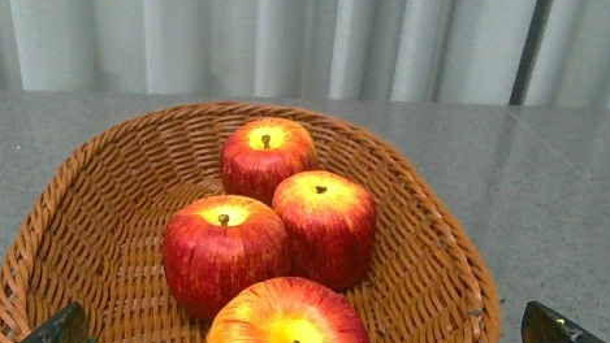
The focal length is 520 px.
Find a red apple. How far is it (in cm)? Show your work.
Location: (325, 212)
Edge pixels: (277, 212), (373, 244)
Apparent size = √((373 - 277)² + (244 - 212)²) = 101 px
Physical size ≈ 6.1 cm
Depth = focal length · physical size / apparent size = 520 · 6.1 / 101 = 31.4 cm
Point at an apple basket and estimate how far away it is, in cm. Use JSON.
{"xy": [86, 248], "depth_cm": 32.1}
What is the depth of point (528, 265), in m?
0.374
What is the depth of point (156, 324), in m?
0.293
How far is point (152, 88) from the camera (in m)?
0.689
